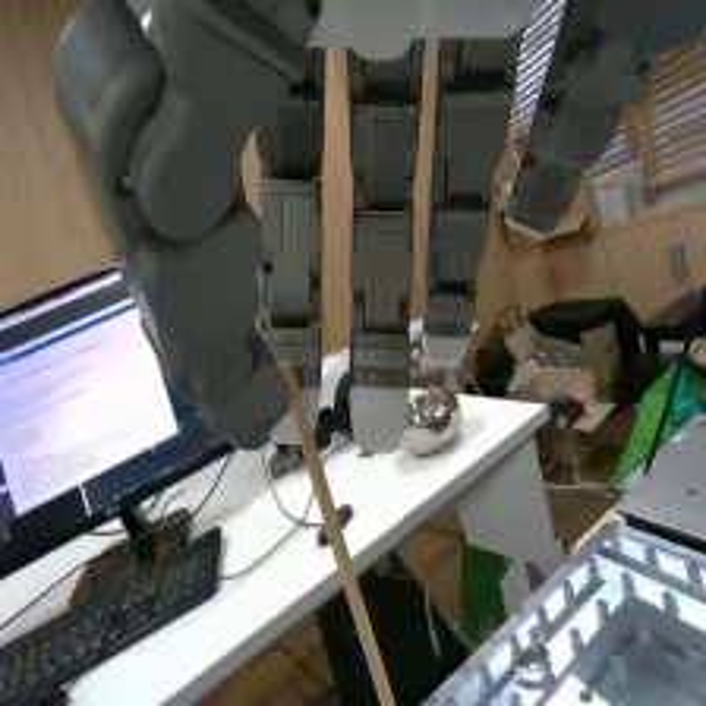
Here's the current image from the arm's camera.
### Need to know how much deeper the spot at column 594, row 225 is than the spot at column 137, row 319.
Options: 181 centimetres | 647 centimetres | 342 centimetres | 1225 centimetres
181 centimetres

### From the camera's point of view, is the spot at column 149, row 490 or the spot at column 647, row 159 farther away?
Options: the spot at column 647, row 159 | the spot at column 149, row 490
the spot at column 647, row 159

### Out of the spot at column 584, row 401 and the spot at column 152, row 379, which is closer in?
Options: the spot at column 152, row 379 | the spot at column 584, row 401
the spot at column 152, row 379

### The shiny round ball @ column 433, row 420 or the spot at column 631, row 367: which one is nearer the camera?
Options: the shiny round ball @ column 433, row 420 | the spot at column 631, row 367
the shiny round ball @ column 433, row 420

